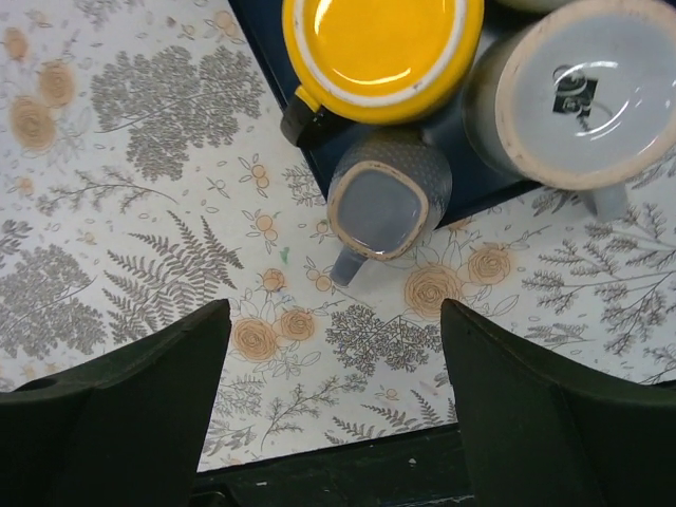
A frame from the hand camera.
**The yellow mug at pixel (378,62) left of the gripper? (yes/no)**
no

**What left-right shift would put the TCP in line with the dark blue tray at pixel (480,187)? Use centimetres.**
right 8.8cm

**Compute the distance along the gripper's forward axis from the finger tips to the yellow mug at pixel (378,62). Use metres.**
0.089m

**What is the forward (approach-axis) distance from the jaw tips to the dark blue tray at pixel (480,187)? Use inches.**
4.6in

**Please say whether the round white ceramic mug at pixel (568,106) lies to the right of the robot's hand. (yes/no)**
yes

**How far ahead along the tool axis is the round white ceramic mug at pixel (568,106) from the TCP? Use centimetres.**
6.3cm

